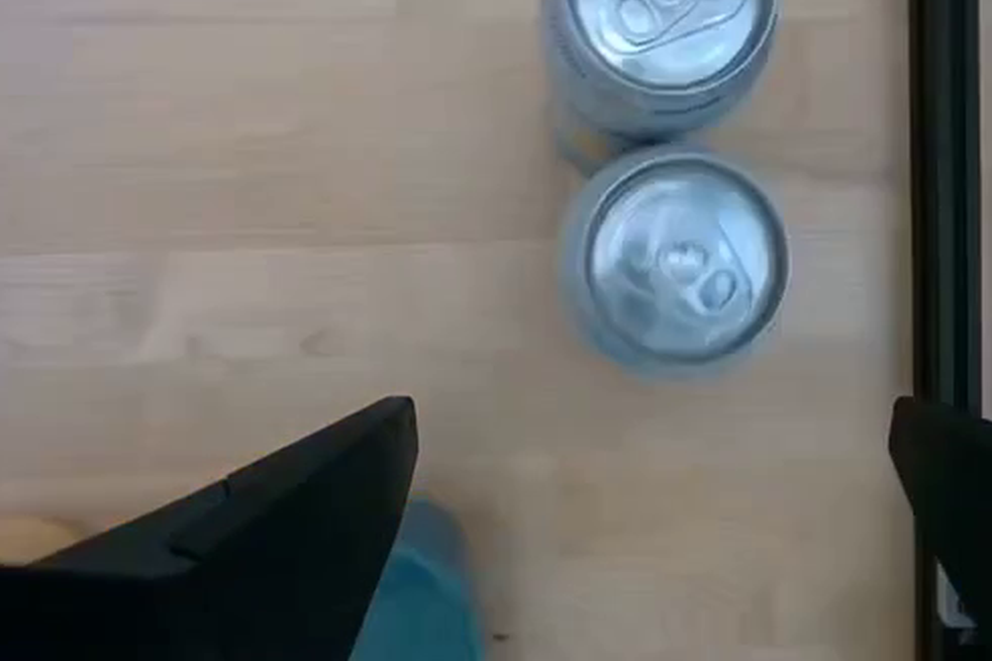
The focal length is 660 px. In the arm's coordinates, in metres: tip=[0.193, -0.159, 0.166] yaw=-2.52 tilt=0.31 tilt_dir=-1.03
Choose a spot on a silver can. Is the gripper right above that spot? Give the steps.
Silver can: pixel (673, 273)
Where the gripper would land: (625, 361)
Offset right in the image ≈ 0.013 m
Offset up in the image ≈ 0.023 m
Image right, in the arm's axes = (cos(yaw), sin(yaw)) = (cos(-2.52), sin(-2.52)) = (-0.813, -0.582)
Image up, in the arm's axes = (-sin(yaw), cos(yaw)) = (0.582, -0.813)
Move = offset right × image right + offset up × image up = 0.013 × (-0.813, -0.582) + 0.023 × (0.582, -0.813) = (0.003, -0.026) m
New position = tip + move = (0.193, -0.159) + (0.003, -0.026) = (0.196, -0.185) m
Length of the move = √(0.003² + (-0.026)²) = 0.026 m
Lined up (within 0.02 m)? 0.026 ≥ 0.02, so no
